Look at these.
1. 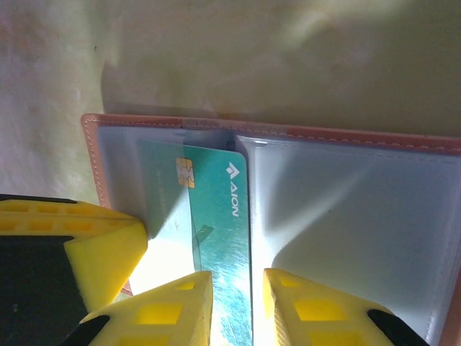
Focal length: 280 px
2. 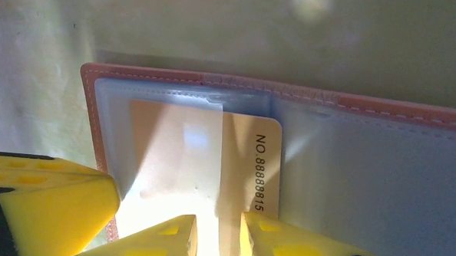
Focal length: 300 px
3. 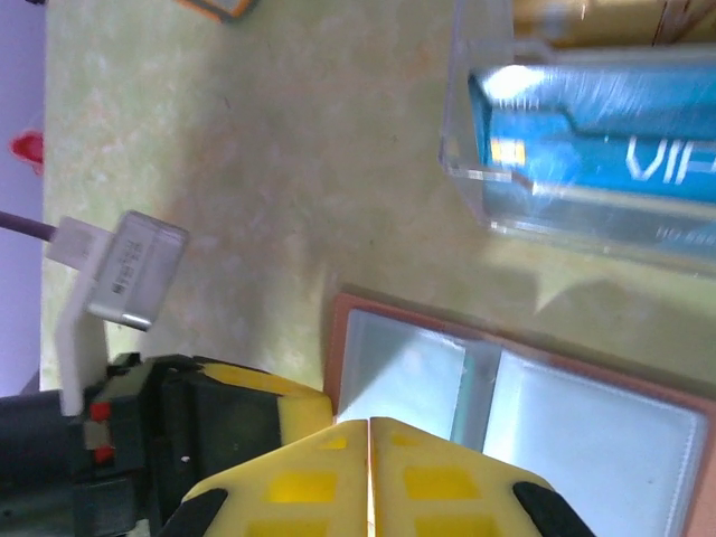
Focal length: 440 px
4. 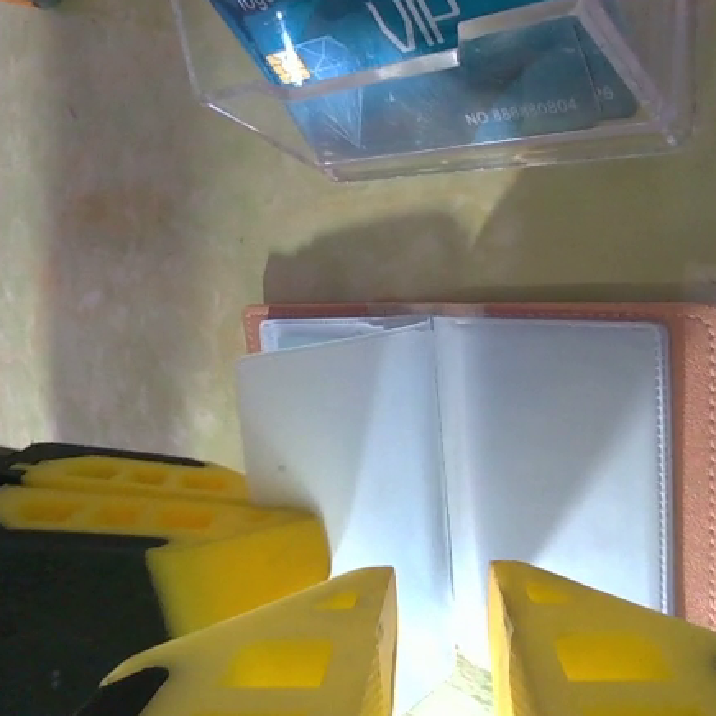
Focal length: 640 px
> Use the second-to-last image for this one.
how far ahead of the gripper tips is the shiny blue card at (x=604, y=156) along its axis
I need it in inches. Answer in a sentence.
The fingertips would draw level with the shiny blue card at (x=604, y=156) after a forward move of 2 inches.
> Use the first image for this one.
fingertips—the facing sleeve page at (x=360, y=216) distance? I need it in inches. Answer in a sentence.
The Euclidean distance from the gripper fingertips to the facing sleeve page at (x=360, y=216) is 2 inches.
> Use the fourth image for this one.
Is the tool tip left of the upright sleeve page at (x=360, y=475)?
No.
